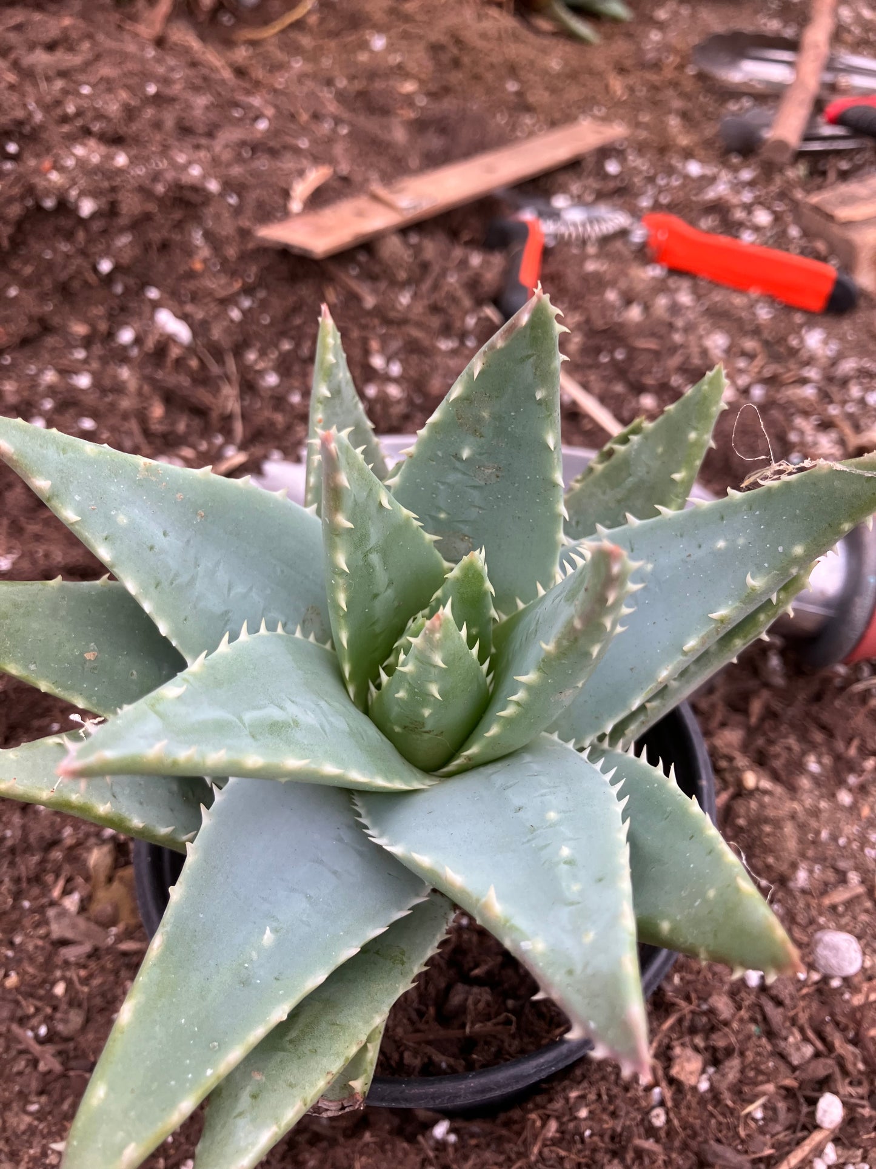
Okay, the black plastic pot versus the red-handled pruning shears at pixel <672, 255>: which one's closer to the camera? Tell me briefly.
The black plastic pot is nearer.
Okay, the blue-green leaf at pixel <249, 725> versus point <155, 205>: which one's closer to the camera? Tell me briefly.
The blue-green leaf at pixel <249, 725> is nearer.
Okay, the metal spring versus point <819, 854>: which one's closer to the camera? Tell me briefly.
Point <819, 854> is nearer.
